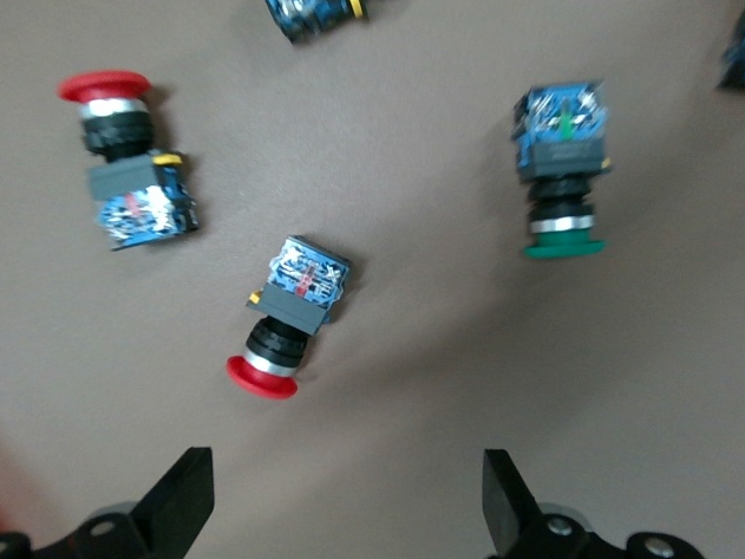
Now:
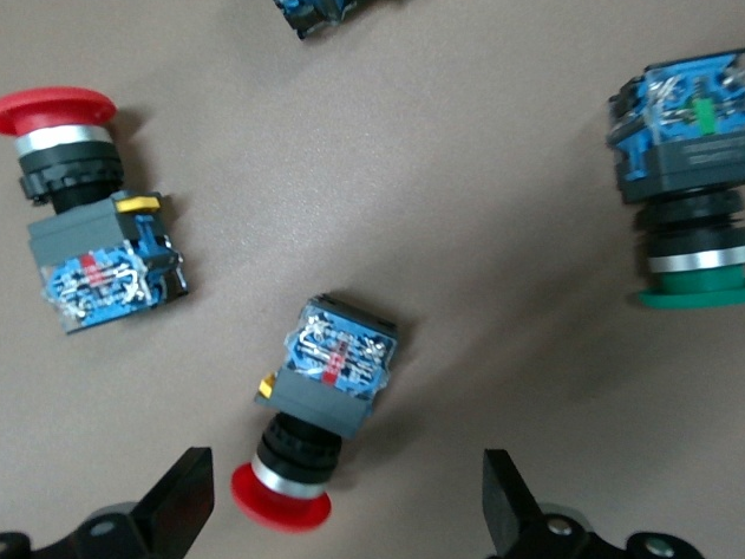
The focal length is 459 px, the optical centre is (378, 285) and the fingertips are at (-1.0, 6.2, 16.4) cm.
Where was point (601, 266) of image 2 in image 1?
[502, 227]
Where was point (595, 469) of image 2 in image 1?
[490, 375]
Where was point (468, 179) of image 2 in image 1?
[409, 157]
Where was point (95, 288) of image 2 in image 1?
[134, 219]
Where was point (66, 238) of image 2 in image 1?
[115, 181]
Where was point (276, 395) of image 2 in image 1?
[262, 302]
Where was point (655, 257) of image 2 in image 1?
[534, 221]
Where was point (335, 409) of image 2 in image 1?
[304, 313]
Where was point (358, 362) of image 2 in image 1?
[321, 281]
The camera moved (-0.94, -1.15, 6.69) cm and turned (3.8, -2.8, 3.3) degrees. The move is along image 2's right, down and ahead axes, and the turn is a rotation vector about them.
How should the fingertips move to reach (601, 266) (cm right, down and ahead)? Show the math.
In image 1: (502, 227)
Lens distortion: small
Without the rotation = (502, 227) rotated by (-3.8, 2.8, -3.3) degrees = (523, 249)
Shift in x = 523 - 601 = -78 px
Pixels from centre = 523 - 378 = 145 px
Depth = (focal length · move right - pixels from centre · move ahead) / shift = (459 · (-0.94) - 145 · 6.69) / (-78) = (-431.46 - 970.05) / (-78) = -1401.51 / (-78) = 18.0 cm
Right of the camera = (x - centre x) · depth / focal length = (601 - 378) · 18.0 / 459 = 8.7 cm
Down from the camera = (y - centre y) · depth / focal length = (266 - 285) · 18.0 / 459 = -0.7 cm
From the fingertips = (right, down, depth) - fingertips = (8.7, -0.7, 18.0) - (-1.0, 6.2, 16.4) = (9.7, -6.9, 1.6) cm
Would closing now pinch that exact spot? no
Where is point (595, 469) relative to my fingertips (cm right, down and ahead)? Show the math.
In image 1: (490, 375)
Lens distortion: small
Without the rotation = (490, 375) rotated by (-3.8, 2.8, -3.3) degrees = (522, 401)
Shift in x = 522 - 595 = -73 px
Pixels from centre = 522 - 378 = 144 px
Depth = (focal length · move right - pixels from centre · move ahead) / shift = (459 · (-0.94) - 144 · 6.69) / (-73) = (-431.46 - 963.36) / (-73) = -1394.82 / (-73) = 19.1 cm
Right of the camera = (x - centre x) · depth / focal length = (595 - 378) · 19.1 / 459 = 9.0 cm
Down from the camera = (y - centre y) · depth / focal length = (469 - 285) · 19.1 / 459 = 7.7 cm
From the fingertips = (right, down, depth) - fingertips = (9.0, 7.7, 19.1) - (-1.0, 6.2, 16.4) = (10.0, 1.5, 2.7) cm
Would closing now pinch that exact spot? no
